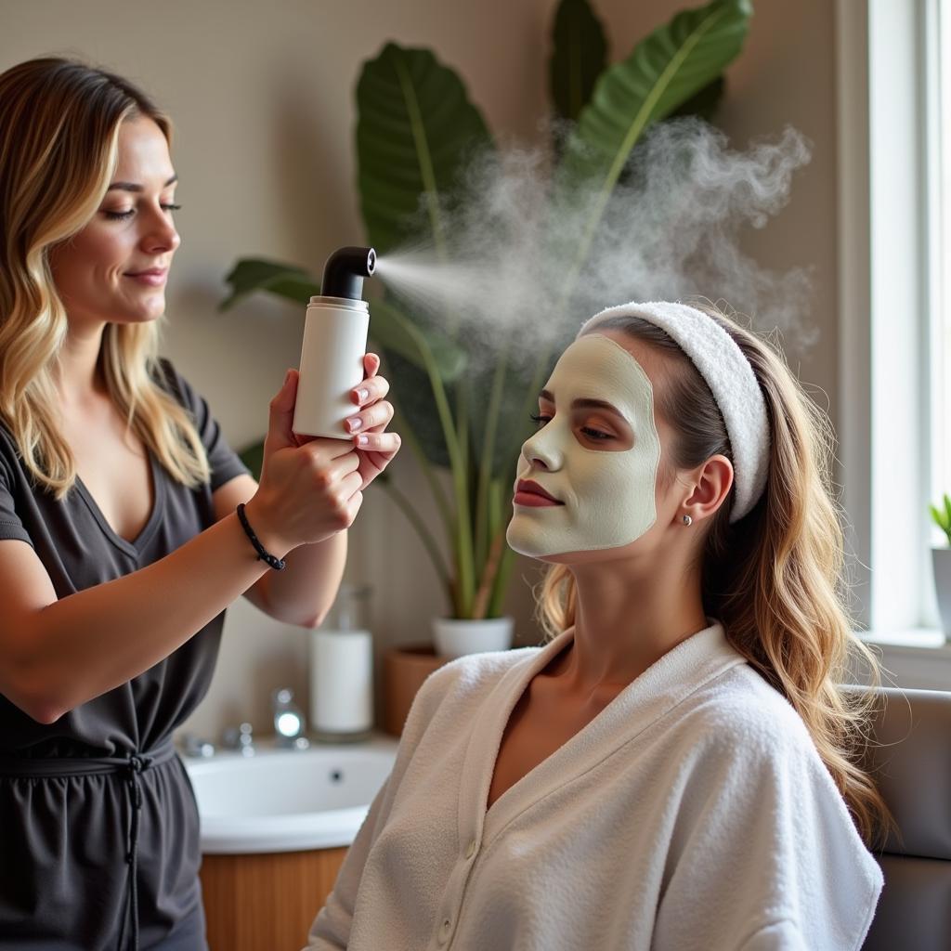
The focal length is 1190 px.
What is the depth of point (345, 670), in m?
2.60
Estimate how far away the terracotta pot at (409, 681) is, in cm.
263.9
